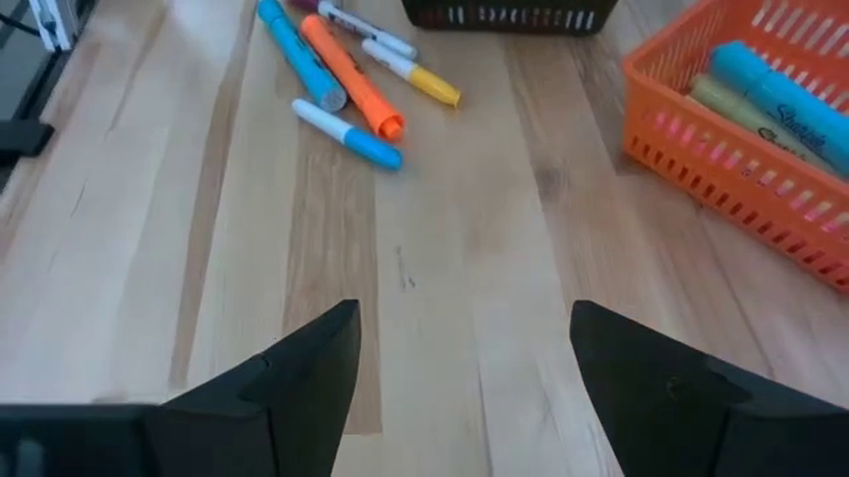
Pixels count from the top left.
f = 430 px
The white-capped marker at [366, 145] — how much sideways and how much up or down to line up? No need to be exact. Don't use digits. Left: four centimetres, then up: two centimetres
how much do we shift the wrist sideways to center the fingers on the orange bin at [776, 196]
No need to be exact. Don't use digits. Right: fourteen centimetres
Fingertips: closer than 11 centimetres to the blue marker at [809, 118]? No
